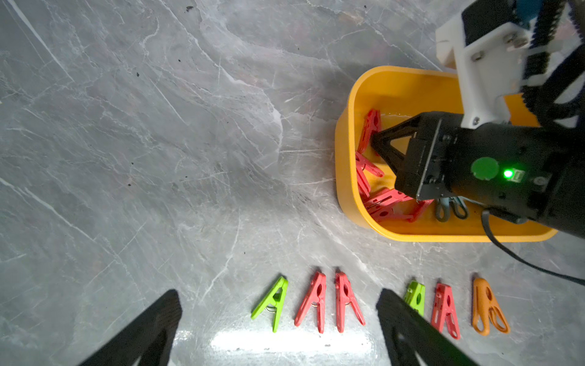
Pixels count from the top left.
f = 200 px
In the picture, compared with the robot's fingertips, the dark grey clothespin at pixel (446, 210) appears higher.
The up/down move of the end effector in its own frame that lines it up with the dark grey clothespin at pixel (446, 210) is 2.0 inches down.
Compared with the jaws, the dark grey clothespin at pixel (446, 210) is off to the right.
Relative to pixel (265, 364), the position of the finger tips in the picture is higher.
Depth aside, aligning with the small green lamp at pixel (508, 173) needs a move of 5.1 inches right and 1.6 inches up.
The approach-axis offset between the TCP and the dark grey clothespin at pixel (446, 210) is 5.7 inches.
